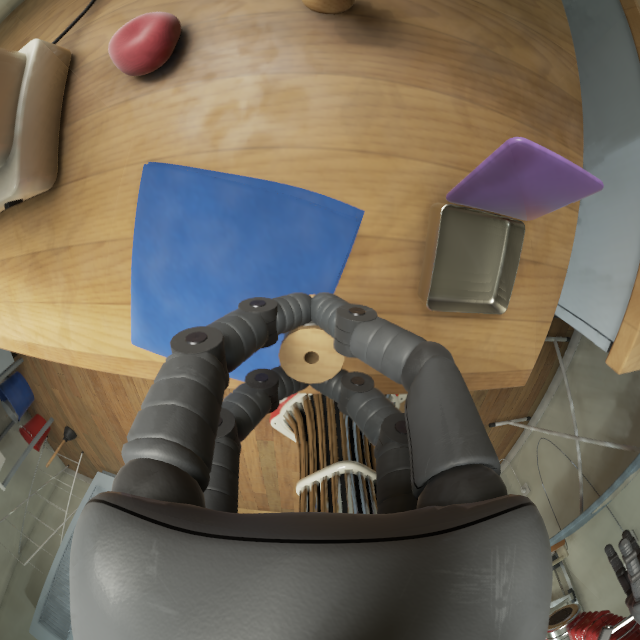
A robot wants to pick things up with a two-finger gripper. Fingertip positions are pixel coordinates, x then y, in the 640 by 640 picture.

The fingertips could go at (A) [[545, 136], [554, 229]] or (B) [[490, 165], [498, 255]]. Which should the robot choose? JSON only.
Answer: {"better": "A", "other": "finger_hits_object"}

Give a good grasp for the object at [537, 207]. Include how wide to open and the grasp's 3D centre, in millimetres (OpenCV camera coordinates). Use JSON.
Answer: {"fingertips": [[543, 219], [545, 135]], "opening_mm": 59, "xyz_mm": [148, -94, 120]}

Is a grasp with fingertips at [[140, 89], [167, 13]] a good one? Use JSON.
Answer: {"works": true}

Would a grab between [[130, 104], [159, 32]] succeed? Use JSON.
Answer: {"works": false, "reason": "finger_hits_object"}

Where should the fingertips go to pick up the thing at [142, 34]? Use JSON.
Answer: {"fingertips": [[120, 83], [188, 13]]}

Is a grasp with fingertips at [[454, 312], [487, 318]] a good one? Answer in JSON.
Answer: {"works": false, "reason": "finger_hits_object"}

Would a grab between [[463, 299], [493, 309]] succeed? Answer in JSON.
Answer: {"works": false, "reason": "finger_hits_object"}

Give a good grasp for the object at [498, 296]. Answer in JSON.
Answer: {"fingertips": [[474, 323], [483, 284]]}

